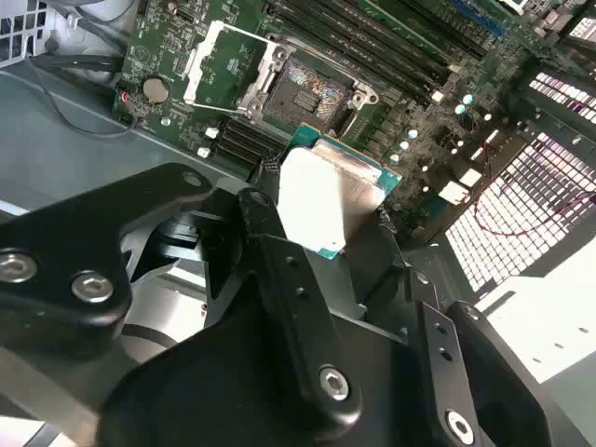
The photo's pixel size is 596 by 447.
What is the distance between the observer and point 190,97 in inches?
10.23

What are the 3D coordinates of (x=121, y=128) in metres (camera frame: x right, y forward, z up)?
(-0.148, 0.312, 0.079)

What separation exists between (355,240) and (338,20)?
7.69 inches

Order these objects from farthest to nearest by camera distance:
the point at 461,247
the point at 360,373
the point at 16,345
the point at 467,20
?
the point at 461,247 → the point at 467,20 → the point at 360,373 → the point at 16,345

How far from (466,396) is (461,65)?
0.281 meters

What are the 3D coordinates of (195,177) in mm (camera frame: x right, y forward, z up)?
(-28, 104, 12)

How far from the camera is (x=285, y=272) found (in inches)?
3.20

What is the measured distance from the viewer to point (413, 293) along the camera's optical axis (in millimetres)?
109

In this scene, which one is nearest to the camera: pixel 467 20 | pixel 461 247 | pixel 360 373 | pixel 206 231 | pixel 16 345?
pixel 16 345

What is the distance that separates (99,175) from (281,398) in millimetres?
248

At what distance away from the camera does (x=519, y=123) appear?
0.969 ft

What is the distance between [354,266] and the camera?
5.62 inches

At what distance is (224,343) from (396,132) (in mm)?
289

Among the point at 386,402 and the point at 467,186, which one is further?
the point at 467,186

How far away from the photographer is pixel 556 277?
227mm

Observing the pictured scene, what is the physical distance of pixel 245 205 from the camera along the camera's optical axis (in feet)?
0.353

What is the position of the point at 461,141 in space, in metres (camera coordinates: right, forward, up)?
(0.142, 0.315, 0.069)

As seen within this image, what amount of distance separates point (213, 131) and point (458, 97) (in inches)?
7.99

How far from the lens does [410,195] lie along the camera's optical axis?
1.171ft

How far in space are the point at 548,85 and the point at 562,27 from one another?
0.053m

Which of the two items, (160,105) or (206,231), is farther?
(160,105)

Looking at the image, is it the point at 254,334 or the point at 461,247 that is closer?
the point at 254,334

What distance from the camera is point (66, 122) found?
28.0cm
